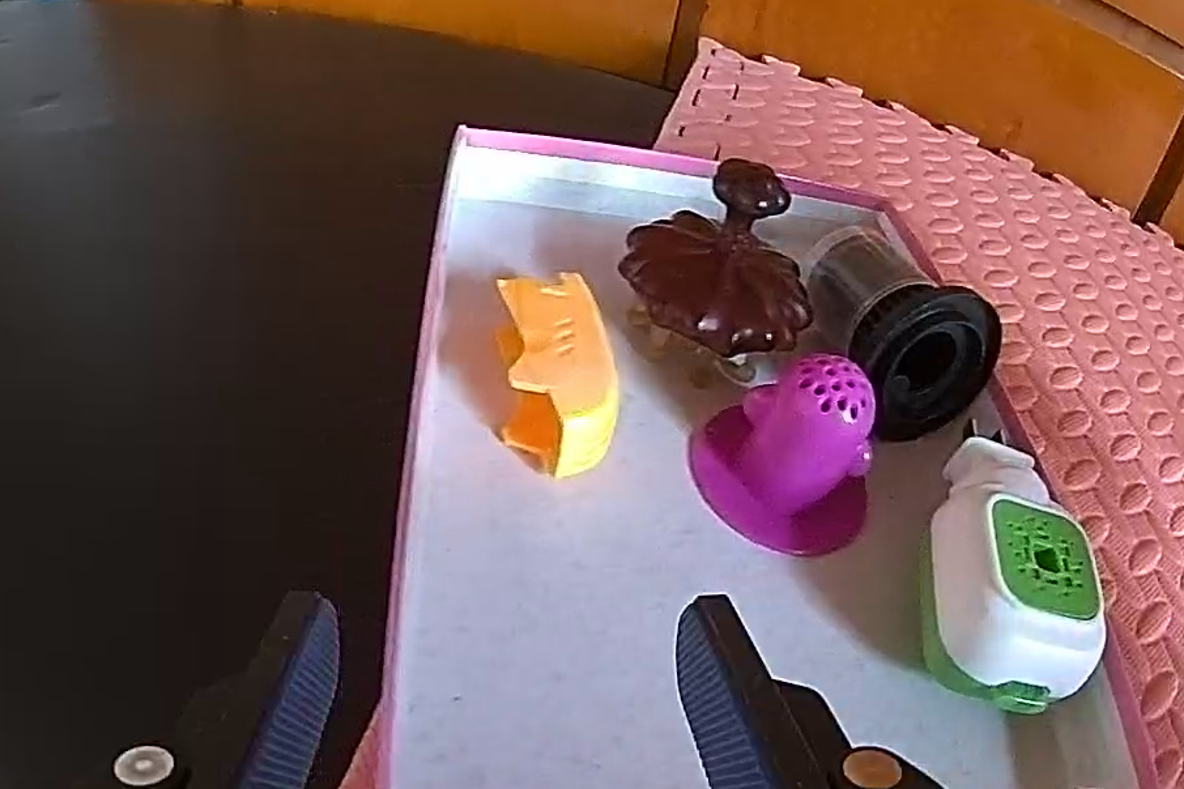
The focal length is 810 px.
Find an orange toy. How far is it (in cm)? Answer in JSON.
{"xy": [563, 376], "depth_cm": 21.0}
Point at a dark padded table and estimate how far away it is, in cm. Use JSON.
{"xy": [15, 272], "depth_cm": 31.6}
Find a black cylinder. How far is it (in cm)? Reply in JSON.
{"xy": [910, 324], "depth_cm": 21.9}
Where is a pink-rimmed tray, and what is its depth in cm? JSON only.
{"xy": [550, 664], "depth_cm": 18.0}
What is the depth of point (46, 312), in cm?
29.7
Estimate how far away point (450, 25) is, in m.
0.560
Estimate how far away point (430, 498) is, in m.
0.208
